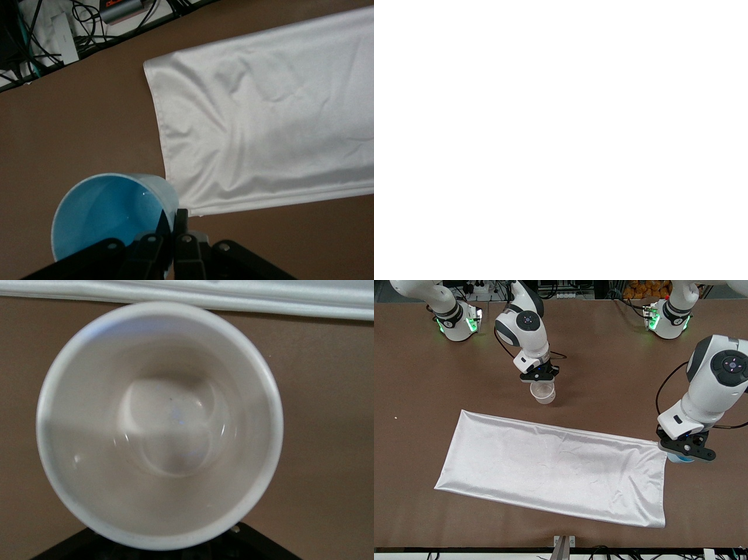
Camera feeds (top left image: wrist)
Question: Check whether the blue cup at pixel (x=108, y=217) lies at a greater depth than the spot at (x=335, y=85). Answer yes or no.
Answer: no

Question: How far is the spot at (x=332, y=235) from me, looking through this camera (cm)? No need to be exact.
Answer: About 44 centimeters.

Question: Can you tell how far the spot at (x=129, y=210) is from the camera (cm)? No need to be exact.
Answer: 21 centimeters, roughly.

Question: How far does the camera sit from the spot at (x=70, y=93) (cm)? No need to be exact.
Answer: Somewhere near 52 centimeters.

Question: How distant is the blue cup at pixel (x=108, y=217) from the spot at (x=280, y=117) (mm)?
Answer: Estimated: 378 millimeters.

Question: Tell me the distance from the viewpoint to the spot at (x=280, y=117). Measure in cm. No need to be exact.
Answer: Around 45 centimeters.

